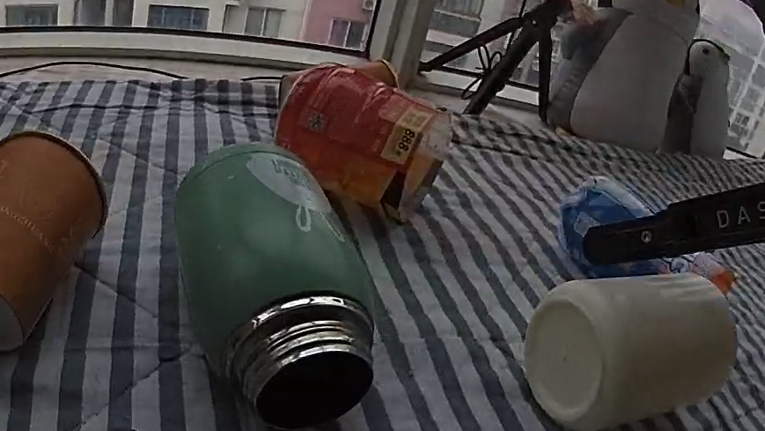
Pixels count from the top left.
The actual distance between the brown paper cup located at 36,204 and the green flask located at 276,283 is close to 4.7 inches.
The green flask measures 2.9 inches across.
